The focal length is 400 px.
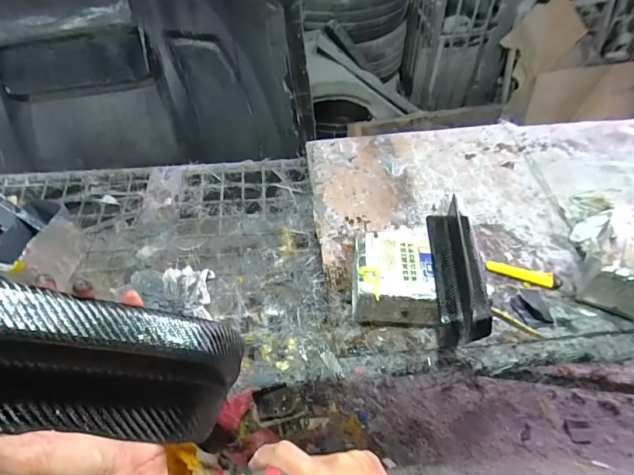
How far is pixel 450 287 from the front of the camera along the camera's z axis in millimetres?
739

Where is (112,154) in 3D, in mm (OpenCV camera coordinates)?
(-876, -354, 1681)

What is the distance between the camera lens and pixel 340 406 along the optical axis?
4.570 feet

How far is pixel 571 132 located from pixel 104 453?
1272 mm

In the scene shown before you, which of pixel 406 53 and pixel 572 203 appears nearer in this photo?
pixel 572 203

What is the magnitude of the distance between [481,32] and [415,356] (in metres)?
1.517

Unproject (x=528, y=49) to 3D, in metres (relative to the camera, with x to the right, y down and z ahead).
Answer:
(0.846, -0.756, 1.683)

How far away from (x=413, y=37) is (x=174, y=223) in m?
1.535

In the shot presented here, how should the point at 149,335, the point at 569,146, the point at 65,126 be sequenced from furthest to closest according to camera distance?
the point at 65,126, the point at 569,146, the point at 149,335

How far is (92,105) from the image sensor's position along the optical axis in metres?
1.586

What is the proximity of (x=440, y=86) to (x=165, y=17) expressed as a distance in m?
1.215

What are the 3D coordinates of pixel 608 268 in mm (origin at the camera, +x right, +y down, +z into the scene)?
(520, 55, 758)

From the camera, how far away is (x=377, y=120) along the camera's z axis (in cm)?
182.6

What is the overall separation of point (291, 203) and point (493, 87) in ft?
4.444

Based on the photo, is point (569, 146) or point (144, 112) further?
point (144, 112)

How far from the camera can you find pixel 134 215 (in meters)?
0.998

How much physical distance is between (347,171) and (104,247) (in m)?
0.634

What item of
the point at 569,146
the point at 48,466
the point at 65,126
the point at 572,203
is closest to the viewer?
the point at 48,466

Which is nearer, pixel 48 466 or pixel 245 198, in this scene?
pixel 48 466

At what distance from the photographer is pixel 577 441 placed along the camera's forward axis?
4.307ft

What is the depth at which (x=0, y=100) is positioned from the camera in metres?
1.484

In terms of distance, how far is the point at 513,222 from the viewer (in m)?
0.976

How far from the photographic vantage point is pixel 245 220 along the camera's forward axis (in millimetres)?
997
